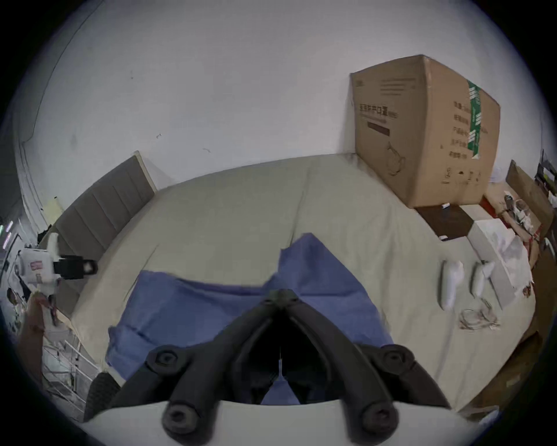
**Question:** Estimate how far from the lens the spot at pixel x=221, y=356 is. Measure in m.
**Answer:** I'd estimate 0.046 m.

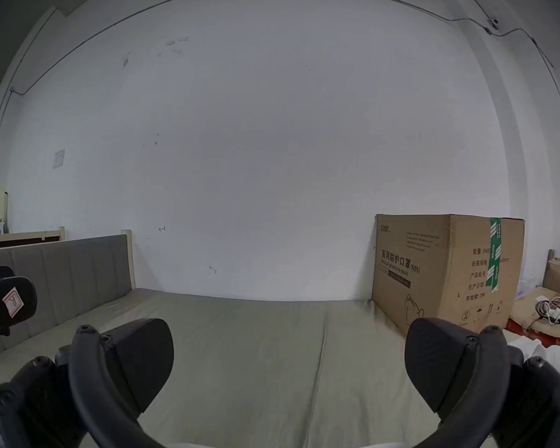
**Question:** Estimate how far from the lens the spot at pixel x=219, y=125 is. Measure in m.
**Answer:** I'd estimate 1.114 m.

